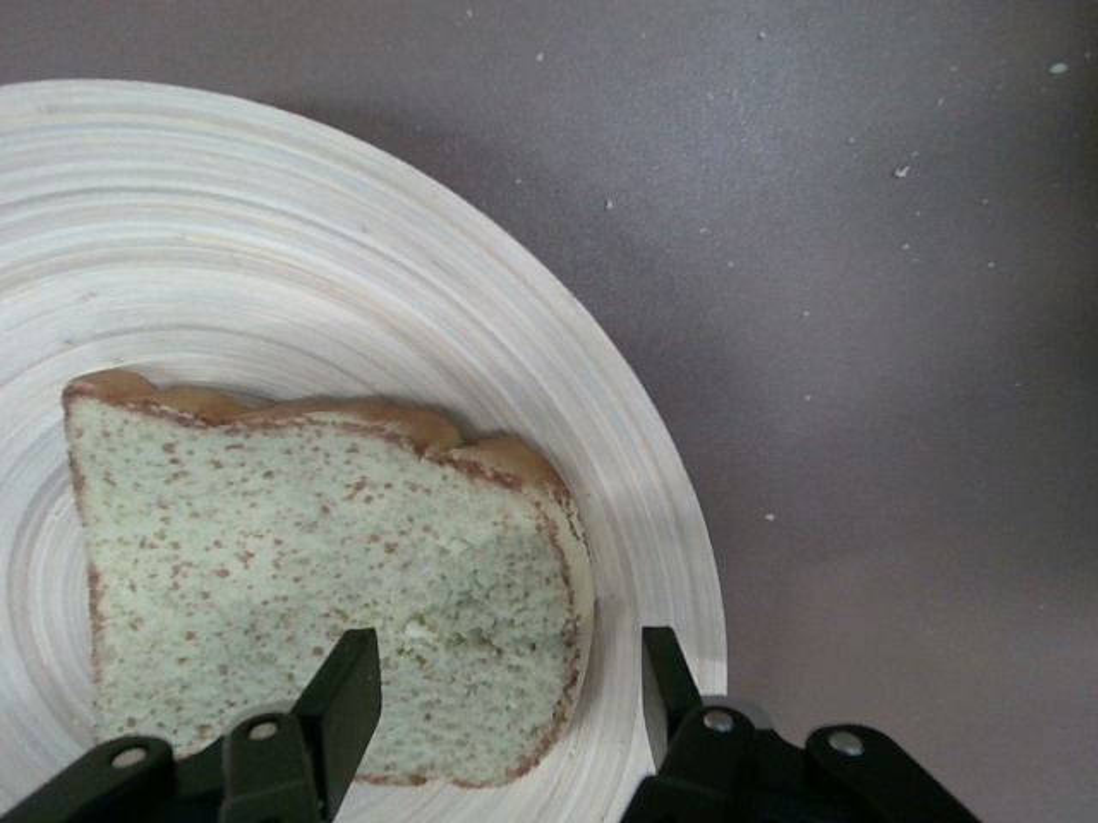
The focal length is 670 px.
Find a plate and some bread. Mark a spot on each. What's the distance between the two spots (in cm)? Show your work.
Plate: pixel (342, 256), depth ~ 16.1 cm
Bread: pixel (307, 549), depth ~ 17.5 cm
Gap across the image ~ 7.5 cm
Depth gap = 17.5 - 16.1 = 1.4 cm
Total distance = sqrt(gap across the image**2 + depth gap**2) = sqrt(7.5**2 + 1.4**2) = 7.6 cm
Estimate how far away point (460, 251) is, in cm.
15.3
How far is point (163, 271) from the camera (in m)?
0.170
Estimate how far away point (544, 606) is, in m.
0.172
